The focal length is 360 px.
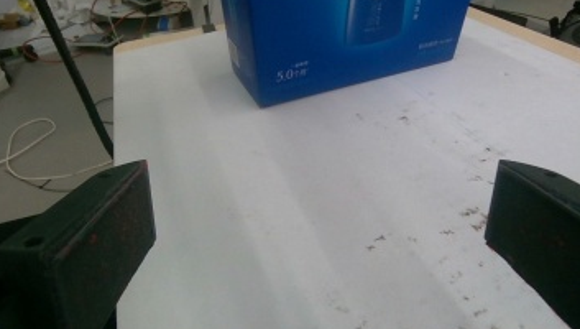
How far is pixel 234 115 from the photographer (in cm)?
43.6

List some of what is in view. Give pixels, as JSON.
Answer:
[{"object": "carton", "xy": [350, 22]}]

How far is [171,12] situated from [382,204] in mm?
2477

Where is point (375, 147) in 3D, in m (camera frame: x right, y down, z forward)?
(0.087, -0.018, 0.364)

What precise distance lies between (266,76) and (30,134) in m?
2.00

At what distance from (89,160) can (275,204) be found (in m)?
1.59

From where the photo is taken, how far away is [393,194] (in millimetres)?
315

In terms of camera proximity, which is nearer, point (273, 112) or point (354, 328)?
point (354, 328)

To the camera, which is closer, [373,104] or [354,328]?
[354,328]

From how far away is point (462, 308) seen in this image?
0.23 meters

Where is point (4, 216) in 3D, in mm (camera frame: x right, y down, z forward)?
(-1141, 206, 1413)

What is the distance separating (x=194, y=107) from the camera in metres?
0.46

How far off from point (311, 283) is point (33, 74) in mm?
2967

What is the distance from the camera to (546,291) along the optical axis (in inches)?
3.22

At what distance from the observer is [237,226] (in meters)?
0.30

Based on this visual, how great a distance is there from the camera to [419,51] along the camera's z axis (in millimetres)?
467

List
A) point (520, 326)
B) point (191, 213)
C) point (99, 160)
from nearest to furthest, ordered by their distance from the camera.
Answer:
point (520, 326) < point (191, 213) < point (99, 160)

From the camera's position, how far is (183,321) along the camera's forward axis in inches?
9.74
